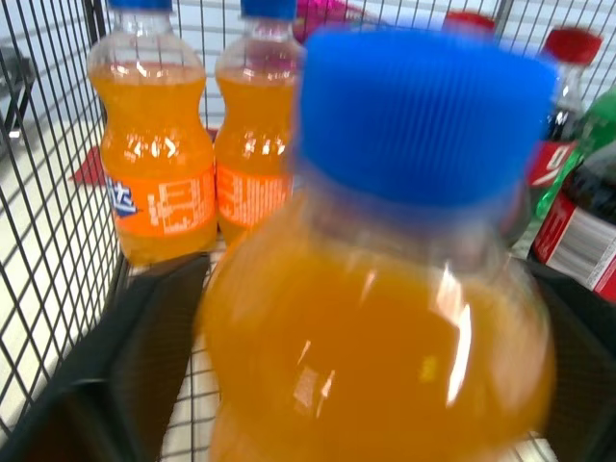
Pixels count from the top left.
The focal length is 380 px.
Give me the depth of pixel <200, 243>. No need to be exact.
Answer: About 10 in from the camera.
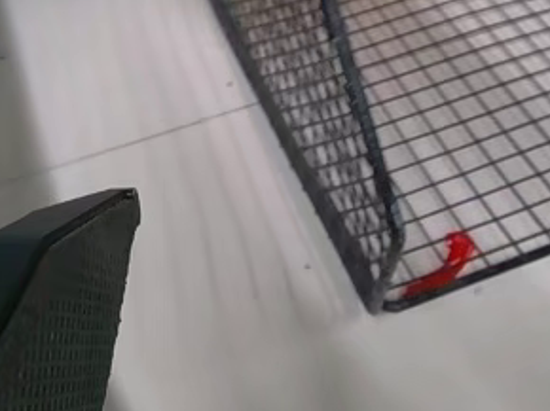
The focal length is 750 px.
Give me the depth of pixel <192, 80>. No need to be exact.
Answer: About 14 in from the camera.
